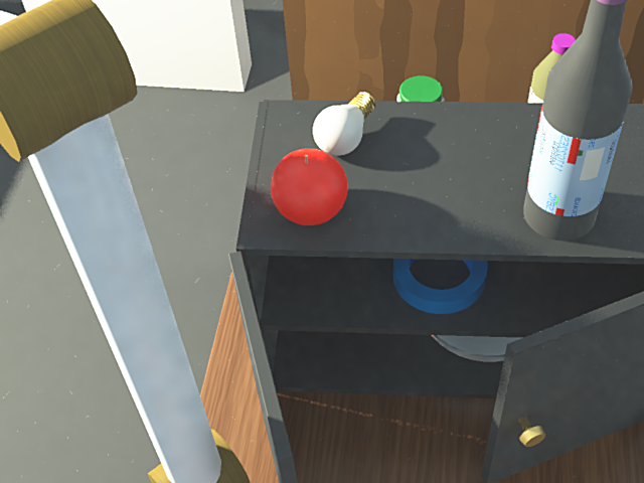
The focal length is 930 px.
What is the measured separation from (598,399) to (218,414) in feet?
1.559

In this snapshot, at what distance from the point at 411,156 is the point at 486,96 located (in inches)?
28.37

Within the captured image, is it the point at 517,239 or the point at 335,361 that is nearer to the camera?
the point at 517,239

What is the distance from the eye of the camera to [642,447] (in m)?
1.154

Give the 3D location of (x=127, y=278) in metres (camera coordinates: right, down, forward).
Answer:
(-0.140, 0.026, 0.671)

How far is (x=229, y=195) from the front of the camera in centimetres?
237.5

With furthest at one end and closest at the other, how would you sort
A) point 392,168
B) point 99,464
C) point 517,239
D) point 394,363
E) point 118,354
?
point 99,464, point 394,363, point 392,168, point 517,239, point 118,354

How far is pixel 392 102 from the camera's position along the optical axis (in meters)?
1.119

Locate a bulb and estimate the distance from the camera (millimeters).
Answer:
[343, 125], 1028 millimeters

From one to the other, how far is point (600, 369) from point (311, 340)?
40.8 cm

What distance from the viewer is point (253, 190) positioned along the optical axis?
104.1 centimetres

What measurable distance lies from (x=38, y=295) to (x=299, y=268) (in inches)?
48.74

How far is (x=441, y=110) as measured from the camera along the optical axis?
110.7 cm

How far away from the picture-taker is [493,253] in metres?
0.971

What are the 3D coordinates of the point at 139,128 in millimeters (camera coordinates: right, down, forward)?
(-499, -309, 2545)

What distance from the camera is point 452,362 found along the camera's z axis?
1.230 metres

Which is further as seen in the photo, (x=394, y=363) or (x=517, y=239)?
(x=394, y=363)

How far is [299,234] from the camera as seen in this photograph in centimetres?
99.9
